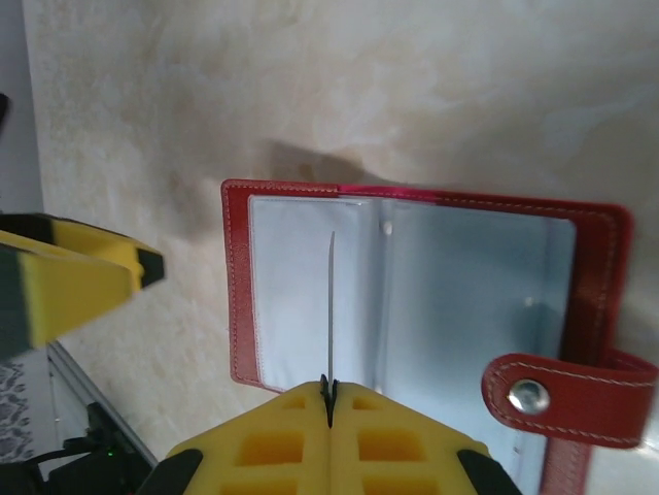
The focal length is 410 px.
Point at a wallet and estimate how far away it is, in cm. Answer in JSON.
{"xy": [477, 301], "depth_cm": 13.9}
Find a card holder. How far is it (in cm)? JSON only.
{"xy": [619, 381], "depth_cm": 10.2}
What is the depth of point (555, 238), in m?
0.116
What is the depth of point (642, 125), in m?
0.106
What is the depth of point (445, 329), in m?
0.148
